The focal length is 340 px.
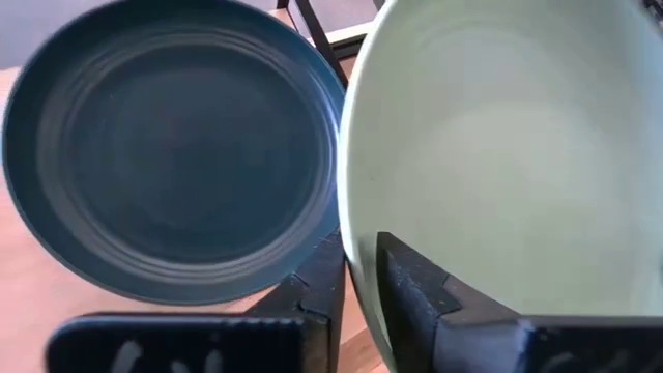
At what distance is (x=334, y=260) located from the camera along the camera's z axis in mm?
82

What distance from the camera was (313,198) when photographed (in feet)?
0.739

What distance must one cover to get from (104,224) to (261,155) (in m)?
0.099

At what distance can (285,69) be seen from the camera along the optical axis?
238 mm

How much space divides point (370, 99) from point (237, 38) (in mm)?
162

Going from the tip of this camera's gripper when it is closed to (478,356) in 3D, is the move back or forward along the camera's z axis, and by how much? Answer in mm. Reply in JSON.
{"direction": "back", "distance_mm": 61}

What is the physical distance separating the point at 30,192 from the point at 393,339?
196 mm

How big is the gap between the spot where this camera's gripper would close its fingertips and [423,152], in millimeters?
42

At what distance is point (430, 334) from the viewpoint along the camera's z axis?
0.064 m

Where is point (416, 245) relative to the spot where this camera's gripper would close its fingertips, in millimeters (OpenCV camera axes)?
(20, 1, 11)

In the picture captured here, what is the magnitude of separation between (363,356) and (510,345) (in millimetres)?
387

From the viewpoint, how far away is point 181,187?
0.209 metres

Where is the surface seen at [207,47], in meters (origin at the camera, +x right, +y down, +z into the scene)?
(-0.084, -0.095, 0.223)

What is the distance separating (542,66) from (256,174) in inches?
6.63

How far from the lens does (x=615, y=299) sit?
0.150 metres

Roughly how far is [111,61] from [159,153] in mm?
62

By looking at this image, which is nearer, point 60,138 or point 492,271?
point 492,271

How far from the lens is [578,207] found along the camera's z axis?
0.496ft

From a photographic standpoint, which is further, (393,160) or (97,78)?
(97,78)

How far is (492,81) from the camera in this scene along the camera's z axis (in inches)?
5.36

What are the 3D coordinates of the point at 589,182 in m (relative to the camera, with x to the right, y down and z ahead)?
(0.120, -0.003, 0.155)

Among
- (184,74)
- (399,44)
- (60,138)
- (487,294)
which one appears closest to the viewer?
(399,44)

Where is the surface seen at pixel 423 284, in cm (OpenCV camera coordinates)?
(1.9, 2.0, 7.0)

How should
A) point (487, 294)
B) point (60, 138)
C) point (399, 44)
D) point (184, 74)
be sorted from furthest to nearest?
point (184, 74), point (60, 138), point (487, 294), point (399, 44)

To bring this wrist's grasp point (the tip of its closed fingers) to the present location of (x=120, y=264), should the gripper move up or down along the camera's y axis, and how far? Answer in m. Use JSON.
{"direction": "down", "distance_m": 0.022}

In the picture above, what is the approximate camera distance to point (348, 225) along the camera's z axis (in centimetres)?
9.4

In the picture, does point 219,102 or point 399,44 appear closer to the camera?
point 399,44
